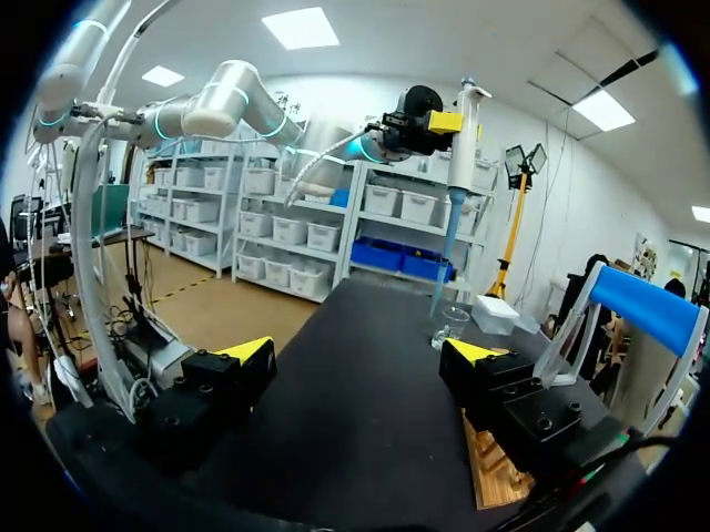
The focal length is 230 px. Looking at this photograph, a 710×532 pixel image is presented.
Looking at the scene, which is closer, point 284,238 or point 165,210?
point 284,238

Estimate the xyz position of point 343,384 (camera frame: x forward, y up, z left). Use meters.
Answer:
(0.314, -0.186, 0.025)

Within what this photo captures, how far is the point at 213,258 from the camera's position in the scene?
2.468 m

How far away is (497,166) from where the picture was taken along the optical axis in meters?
1.615

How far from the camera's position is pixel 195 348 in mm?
1179

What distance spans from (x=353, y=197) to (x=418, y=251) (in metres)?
0.848

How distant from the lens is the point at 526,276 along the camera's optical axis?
2192 mm

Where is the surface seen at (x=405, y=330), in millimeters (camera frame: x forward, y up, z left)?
(512, -164, -104)

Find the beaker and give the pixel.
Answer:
(449, 324)

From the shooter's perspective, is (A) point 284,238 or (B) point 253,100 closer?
(B) point 253,100

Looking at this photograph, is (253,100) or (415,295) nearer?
(253,100)

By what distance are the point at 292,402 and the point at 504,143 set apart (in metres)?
2.839

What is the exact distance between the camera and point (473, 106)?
19.7 cm

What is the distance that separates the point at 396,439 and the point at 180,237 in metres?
3.318

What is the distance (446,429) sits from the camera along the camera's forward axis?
0.239 metres

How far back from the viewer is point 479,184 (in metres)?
1.699

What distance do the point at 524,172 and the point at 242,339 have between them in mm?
2492

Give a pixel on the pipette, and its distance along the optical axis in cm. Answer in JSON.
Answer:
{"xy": [457, 166], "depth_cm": 22.0}

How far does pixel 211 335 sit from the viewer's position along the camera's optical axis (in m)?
1.370
